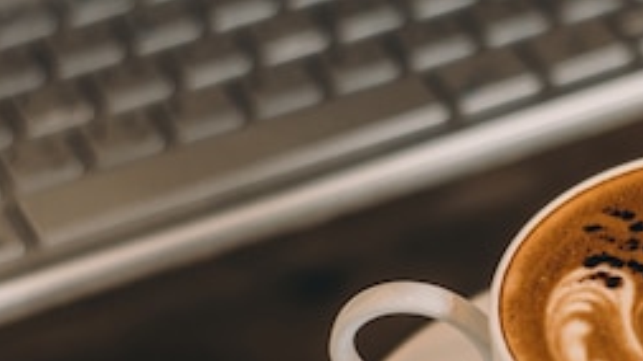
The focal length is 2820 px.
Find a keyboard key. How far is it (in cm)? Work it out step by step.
Pixel: (230, 163)
Endpoints: (31, 224), (438, 102)
Size in pixels = sqrt((438 - 31)**2 + (224 - 102)**2) = 425 px
Physical size ~ 9.5 cm
Distance from the camera = focal length * physical size / size in pixels = 2820 * 9.5 / 425 = 63.0 cm
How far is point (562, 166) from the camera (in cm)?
66.3
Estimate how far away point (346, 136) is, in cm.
64.1
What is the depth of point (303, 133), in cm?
64.3
